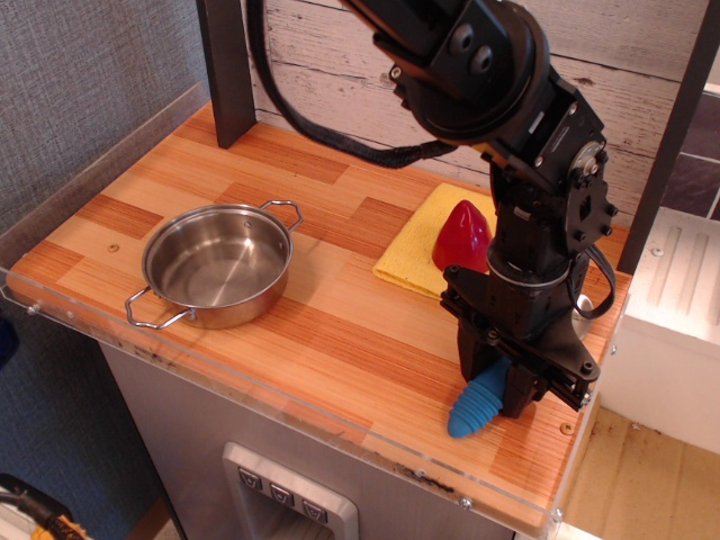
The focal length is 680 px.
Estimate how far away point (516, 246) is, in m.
0.323
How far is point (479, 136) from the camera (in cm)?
22.6
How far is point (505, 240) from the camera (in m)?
0.326
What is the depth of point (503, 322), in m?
0.359
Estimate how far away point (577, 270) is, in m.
0.347
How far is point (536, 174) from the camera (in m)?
0.261
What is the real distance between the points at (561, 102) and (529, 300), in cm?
10.8
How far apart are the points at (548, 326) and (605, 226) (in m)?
0.065
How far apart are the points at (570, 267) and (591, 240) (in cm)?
2.3
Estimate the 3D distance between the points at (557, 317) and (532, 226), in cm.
7.6
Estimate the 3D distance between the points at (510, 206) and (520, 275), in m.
0.035
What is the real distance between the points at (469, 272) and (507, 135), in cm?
17.5
